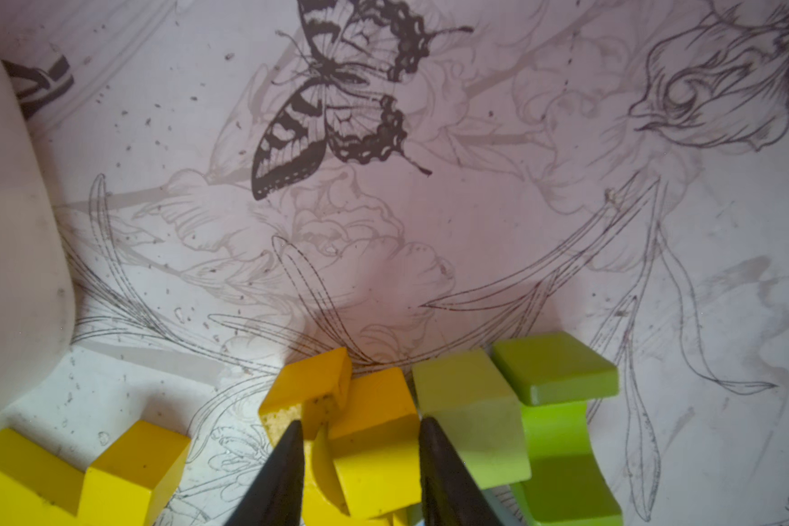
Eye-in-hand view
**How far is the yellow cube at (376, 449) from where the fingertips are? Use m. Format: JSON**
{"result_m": 0.005}

